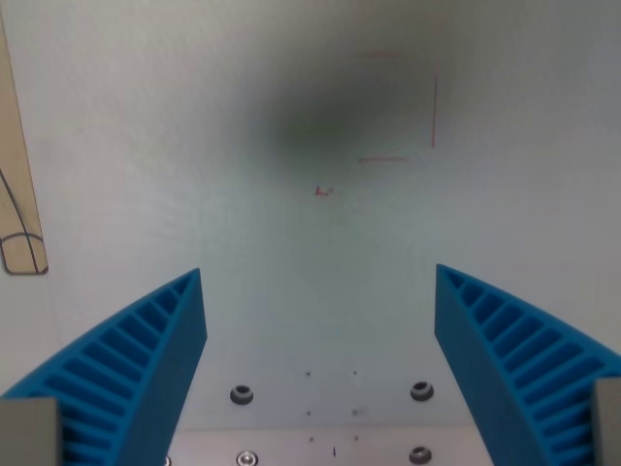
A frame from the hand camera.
**Say the depth of the spot at (137, 156).**
The spot at (137, 156) is at a depth of 38.7 centimetres.

**What depth would a depth sensor at the camera report for the spot at (414, 86)?**
The range from the camera to the spot at (414, 86) is 37.5 centimetres.

**The spot at (560, 225) is how far from the camera?**
From where the picture was taken, the spot at (560, 225) is about 41.3 centimetres away.

